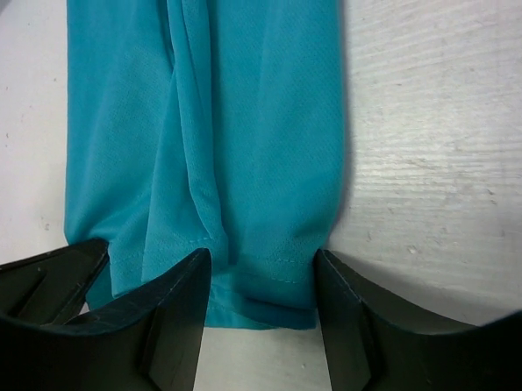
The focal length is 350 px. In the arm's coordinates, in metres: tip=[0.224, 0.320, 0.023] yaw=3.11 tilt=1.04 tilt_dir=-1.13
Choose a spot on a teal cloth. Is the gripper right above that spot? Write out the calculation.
Teal cloth: pixel (205, 103)
Going straight down, the gripper lands at: (260, 252)
Error right in the image ≈ -0.036 m
Error up in the image ≈ 0.073 m
Image right, in the arm's axes = (cos(yaw), sin(yaw)) = (cos(3.11), sin(3.11)) = (-1.000, 0.032)
Image up, in the arm's axes = (-sin(yaw), cos(yaw)) = (-0.032, -1.000)
Move = error right × image right + error up × image up = -0.036 × (-1.000, 0.032) + 0.073 × (-0.032, -1.000) = (0.034, -0.074) m
Target = tip + move = (0.224, 0.320) + (0.034, -0.074) = (0.258, 0.246) m
Distance to move = √(0.034² + (-0.074)²) = 0.081 m
Lined up (within 0.02 m)? 0.081 ≥ 0.02, so no
